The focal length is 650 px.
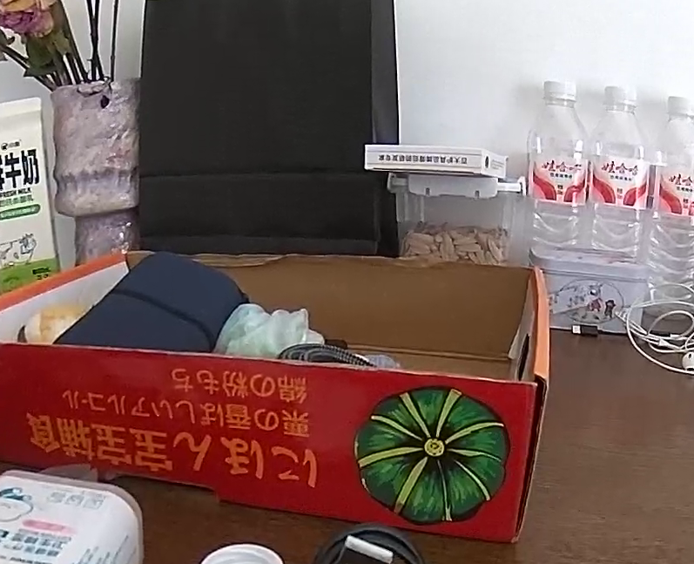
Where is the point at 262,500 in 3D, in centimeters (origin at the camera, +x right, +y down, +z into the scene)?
(-3.7, 9.3, 26.6)

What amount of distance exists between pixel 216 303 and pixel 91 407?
0.116 metres

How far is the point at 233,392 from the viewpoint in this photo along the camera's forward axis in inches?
10.04

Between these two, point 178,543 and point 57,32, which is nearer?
point 178,543

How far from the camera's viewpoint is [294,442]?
0.254m

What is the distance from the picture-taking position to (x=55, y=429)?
28.9 centimetres

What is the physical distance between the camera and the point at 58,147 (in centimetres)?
66.6

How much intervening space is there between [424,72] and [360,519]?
535mm

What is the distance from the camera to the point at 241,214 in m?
0.639

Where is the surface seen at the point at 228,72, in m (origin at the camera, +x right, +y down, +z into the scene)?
(-0.115, -0.213, 0.619)

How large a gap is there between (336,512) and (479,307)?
230 mm

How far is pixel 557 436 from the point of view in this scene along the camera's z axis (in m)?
0.340

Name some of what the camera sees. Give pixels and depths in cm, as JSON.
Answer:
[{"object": "red cardboard box", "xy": [253, 447], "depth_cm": 26.0}, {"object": "dark pouch", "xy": [157, 311], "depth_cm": 34.2}]

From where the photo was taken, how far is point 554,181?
609 millimetres

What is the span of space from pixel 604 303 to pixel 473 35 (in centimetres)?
31.6

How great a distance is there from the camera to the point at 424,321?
1.519 feet

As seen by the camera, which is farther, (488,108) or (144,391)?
(488,108)

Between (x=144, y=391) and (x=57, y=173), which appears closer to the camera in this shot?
(x=144, y=391)
